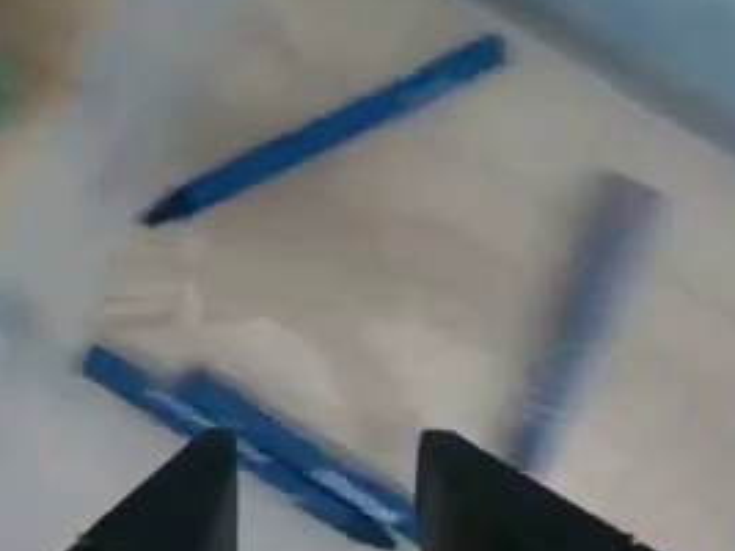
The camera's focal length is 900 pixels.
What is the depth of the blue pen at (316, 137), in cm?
20.4
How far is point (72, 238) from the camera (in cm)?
21.1
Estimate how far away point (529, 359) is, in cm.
21.7
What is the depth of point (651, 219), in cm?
21.1
